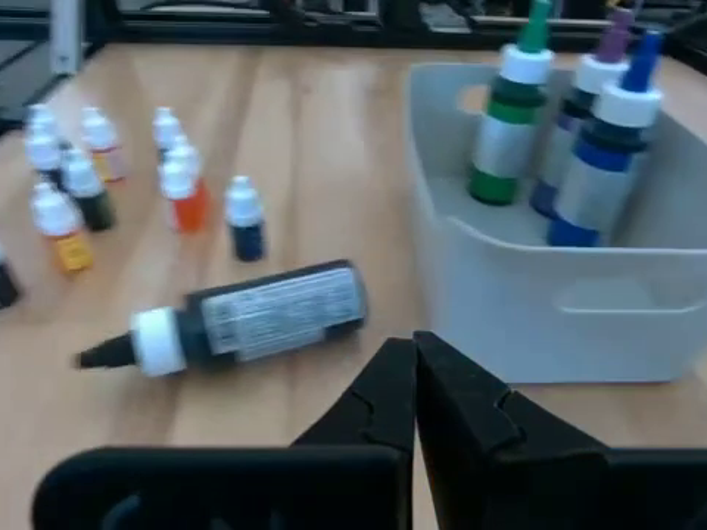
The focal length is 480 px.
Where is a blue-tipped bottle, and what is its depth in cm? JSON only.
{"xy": [610, 146], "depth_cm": 23.6}
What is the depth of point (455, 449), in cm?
7.2
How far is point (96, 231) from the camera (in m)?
0.285
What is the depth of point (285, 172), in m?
0.349
